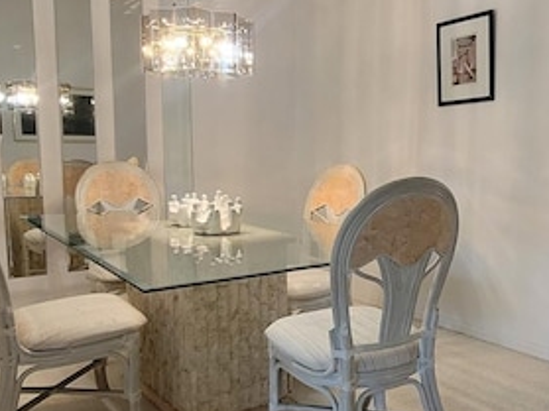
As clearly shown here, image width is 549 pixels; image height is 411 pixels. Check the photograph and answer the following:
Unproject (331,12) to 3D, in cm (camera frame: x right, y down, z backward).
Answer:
(45, -144, -431)

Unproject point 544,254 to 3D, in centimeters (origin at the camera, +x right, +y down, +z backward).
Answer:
(141, 26, -282)

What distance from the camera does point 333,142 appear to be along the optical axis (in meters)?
4.34

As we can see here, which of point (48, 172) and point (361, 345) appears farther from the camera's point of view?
point (48, 172)

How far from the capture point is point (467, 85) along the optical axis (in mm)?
3182

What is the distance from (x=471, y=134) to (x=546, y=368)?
4.44 ft

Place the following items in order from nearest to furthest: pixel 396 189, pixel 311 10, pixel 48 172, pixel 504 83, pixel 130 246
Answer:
pixel 396 189 < pixel 130 246 < pixel 504 83 < pixel 48 172 < pixel 311 10

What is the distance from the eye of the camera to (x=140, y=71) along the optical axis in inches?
158

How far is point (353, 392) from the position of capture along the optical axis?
5.65 feet

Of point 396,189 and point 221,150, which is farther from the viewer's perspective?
point 221,150

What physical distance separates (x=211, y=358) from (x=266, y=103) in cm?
266

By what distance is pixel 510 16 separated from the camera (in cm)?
292

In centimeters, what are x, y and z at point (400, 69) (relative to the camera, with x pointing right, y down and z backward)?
(83, -89, -369)

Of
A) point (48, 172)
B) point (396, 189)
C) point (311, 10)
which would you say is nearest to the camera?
point (396, 189)

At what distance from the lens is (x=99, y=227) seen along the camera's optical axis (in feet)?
9.76

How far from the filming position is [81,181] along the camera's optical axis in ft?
11.0

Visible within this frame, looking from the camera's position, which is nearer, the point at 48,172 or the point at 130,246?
the point at 130,246

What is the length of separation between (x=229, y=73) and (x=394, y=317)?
179 centimetres

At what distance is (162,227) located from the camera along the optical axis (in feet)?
9.81

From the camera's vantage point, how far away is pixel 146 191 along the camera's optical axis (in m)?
3.49

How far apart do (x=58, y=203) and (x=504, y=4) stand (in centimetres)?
290

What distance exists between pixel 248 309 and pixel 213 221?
536mm

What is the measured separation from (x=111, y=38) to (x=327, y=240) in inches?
86.8
